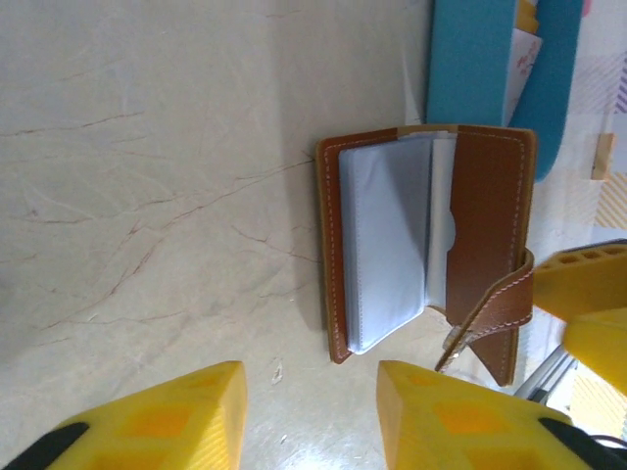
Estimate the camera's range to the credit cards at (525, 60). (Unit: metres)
0.229 m
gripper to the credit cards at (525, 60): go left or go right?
Right
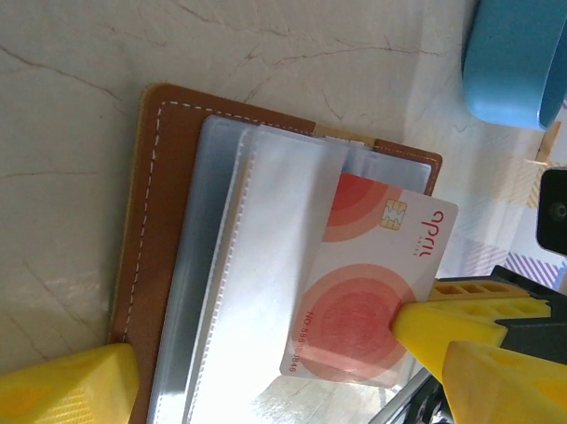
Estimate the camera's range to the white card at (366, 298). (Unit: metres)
0.146 m
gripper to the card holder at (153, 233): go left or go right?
Left
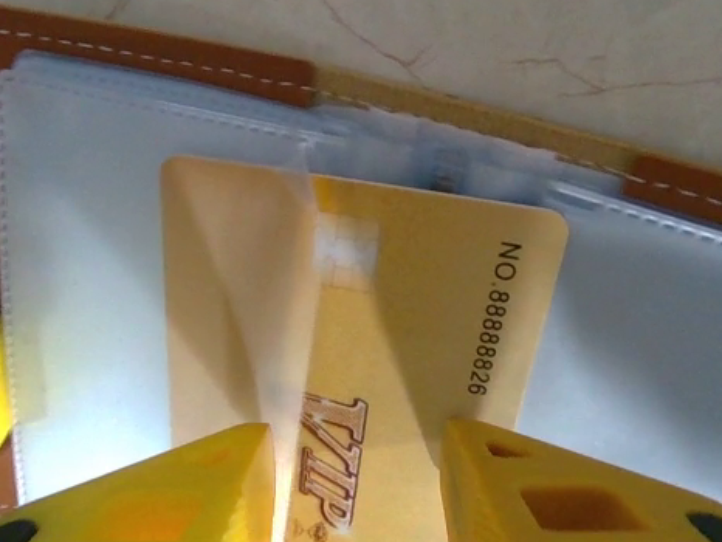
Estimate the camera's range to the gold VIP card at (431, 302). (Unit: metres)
0.083 m
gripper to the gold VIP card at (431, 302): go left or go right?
Right
